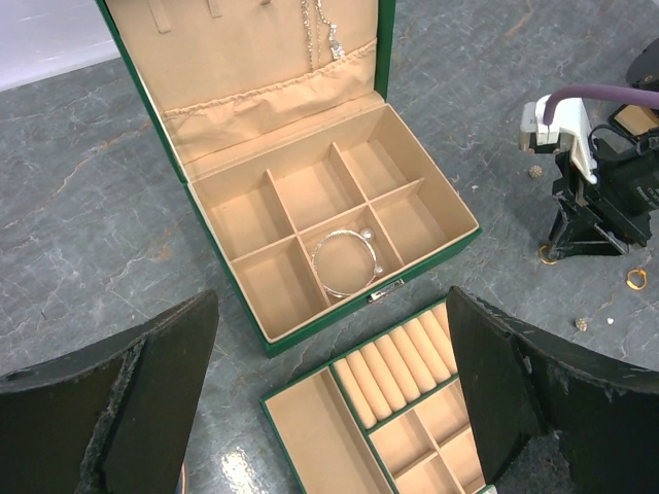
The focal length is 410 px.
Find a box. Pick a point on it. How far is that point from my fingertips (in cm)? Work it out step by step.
Where the fingertips would meet: at (331, 298), depth ≈ 14.9 cm
Box: at (289, 149), depth ≈ 40.3 cm
Ahead = object depth - fingertip depth = 40.3 - 14.9 = 25.4 cm
Right of the fingertips ≈ -4.4 cm
Down from the fingertips ≈ -11.7 cm
Straight-line distance = √(ahead² + right² + down²) = √(25.4² + (-4.4)² + (-11.7)²) = 28.3 cm
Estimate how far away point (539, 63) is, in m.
0.57
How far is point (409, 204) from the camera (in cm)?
44.8
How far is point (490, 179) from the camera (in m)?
0.48
